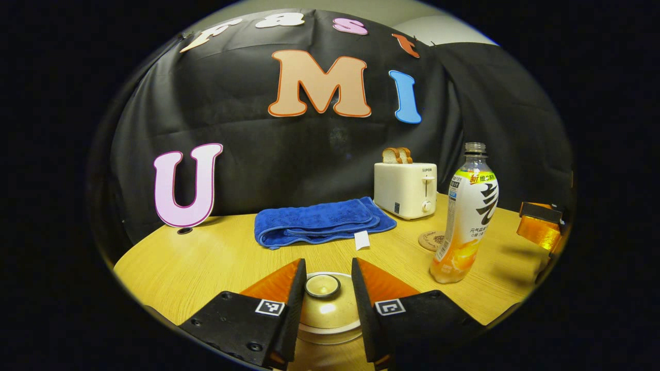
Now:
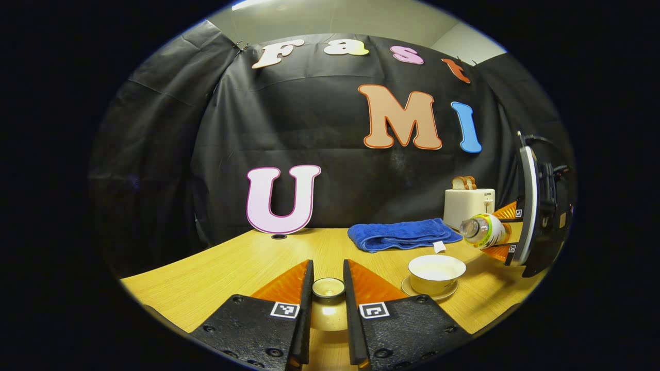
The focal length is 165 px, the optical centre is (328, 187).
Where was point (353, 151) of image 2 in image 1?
[258, 122]
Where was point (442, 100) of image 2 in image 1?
[378, 67]
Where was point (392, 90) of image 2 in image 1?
[316, 55]
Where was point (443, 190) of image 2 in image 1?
[372, 163]
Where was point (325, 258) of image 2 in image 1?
[216, 258]
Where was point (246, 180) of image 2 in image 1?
[153, 169]
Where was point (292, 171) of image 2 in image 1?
[193, 153]
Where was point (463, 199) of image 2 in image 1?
[396, 174]
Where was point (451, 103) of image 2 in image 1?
[390, 71]
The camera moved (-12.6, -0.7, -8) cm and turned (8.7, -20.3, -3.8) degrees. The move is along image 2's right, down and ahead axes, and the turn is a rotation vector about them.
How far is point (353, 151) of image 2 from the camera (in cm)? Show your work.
In image 1: (258, 122)
Lens distortion: too large to triangulate
Depth ≈ 59.3 cm
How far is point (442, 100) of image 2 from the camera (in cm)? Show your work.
In image 1: (378, 67)
Lens distortion: too large to triangulate
Depth ≈ 53.0 cm
